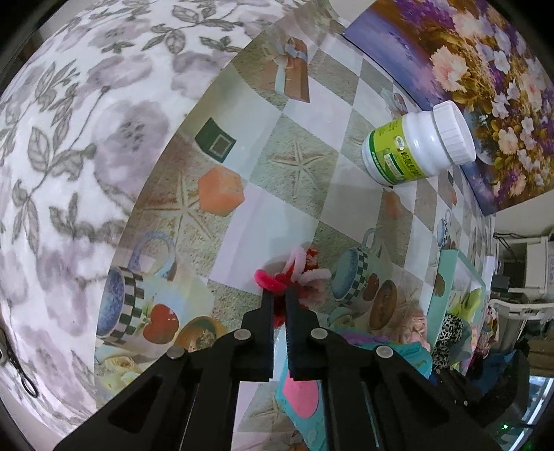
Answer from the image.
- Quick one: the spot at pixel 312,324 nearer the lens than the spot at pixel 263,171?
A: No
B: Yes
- B: Yes
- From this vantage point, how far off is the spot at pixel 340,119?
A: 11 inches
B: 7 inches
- B: 7 inches
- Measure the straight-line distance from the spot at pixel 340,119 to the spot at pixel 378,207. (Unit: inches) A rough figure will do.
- 4 inches
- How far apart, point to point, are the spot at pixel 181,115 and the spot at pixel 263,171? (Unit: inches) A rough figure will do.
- 3 inches
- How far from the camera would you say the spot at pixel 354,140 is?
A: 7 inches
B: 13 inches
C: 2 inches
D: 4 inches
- A: 7 inches
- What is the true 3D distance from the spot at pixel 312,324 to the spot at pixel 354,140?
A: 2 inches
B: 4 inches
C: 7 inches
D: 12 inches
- C: 7 inches
